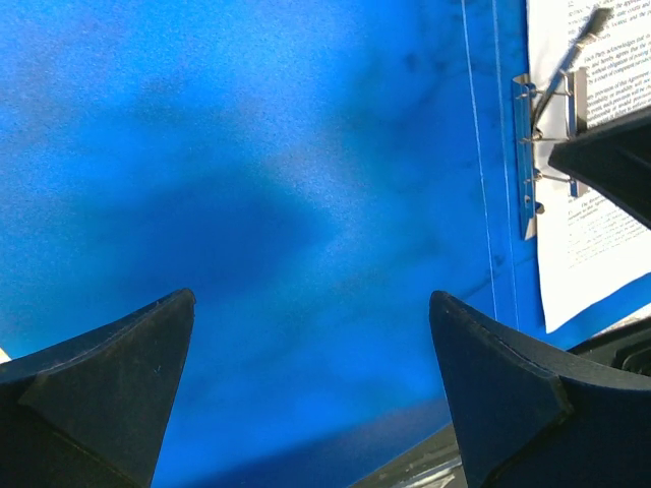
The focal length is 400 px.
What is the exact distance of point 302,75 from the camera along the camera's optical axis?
169mm

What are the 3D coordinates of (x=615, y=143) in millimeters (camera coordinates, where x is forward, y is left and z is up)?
(187, -136, 50)

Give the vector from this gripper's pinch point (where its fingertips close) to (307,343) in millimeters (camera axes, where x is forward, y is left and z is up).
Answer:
(68, 5, -33)

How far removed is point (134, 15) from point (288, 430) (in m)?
0.216

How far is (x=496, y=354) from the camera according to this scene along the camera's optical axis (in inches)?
3.57

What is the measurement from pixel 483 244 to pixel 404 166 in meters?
0.079

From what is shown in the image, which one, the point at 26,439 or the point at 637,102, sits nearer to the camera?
the point at 26,439

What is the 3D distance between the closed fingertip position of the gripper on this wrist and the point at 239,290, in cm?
5.5

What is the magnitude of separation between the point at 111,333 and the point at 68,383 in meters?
0.022

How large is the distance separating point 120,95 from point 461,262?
7.66 inches

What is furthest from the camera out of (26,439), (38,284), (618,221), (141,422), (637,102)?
(618,221)

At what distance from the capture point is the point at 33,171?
0.144 m

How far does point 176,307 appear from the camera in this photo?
0.433 ft

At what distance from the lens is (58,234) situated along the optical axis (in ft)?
0.504

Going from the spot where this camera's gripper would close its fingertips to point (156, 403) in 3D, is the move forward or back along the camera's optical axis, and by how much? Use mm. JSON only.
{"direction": "back", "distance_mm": 33}

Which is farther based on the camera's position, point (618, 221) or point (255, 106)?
point (618, 221)

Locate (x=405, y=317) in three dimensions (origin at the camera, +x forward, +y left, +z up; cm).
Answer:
(23.8, -4.6, -4.1)

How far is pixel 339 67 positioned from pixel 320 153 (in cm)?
3.7

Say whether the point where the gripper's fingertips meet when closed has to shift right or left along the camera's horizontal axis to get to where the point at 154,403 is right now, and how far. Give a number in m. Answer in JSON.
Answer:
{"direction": "left", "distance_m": 0.044}

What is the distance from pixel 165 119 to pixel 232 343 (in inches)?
4.28

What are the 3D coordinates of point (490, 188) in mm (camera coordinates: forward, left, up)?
(229, -94, 35)

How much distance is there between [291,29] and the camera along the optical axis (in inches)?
6.35

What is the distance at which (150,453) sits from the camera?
11.3cm

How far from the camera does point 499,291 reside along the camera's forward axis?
0.263 m

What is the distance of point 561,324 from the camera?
304 millimetres

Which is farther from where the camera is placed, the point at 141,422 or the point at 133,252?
the point at 133,252

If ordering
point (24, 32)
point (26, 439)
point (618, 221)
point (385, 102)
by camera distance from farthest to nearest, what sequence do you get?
point (618, 221)
point (385, 102)
point (24, 32)
point (26, 439)
